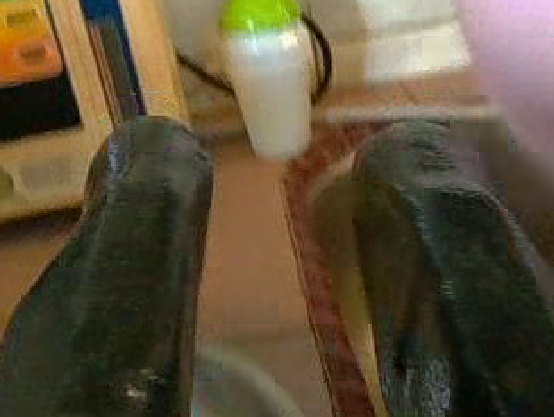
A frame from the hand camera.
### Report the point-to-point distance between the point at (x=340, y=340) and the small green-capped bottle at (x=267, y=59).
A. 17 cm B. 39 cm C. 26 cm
A

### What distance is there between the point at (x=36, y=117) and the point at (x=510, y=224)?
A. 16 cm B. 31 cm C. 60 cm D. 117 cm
B

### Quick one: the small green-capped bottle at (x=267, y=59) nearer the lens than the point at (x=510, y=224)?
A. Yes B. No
B

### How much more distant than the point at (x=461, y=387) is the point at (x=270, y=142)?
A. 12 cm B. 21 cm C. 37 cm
C

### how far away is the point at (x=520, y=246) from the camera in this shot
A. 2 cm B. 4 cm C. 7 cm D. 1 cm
C

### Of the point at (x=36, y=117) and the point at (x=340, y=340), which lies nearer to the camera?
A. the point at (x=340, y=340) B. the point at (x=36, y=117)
A

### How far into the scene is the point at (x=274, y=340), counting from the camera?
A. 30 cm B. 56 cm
A

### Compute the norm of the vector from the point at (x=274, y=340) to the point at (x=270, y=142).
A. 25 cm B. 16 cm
B

